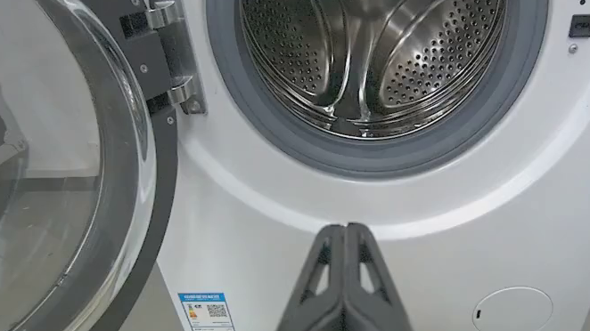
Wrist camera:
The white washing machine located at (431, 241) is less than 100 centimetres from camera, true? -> Yep
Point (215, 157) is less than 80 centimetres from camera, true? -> Yep
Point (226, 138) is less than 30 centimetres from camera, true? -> Nope
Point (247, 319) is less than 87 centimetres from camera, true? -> Yep
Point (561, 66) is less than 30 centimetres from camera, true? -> Nope
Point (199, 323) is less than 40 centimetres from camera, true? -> Nope
